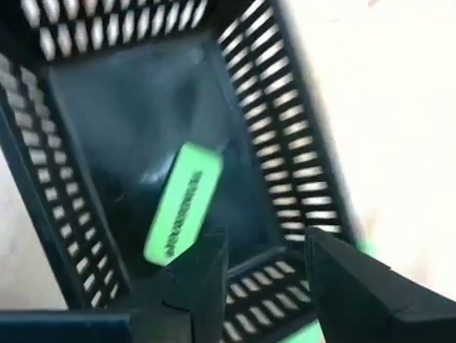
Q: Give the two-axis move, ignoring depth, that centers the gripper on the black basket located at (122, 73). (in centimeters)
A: 6.5 centimeters to the left and 4.8 centimeters up
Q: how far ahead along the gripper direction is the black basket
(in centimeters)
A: 7.5 centimeters
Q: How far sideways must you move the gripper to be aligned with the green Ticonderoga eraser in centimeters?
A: 3.6 centimeters to the left
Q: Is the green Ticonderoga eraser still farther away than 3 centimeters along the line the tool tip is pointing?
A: Yes
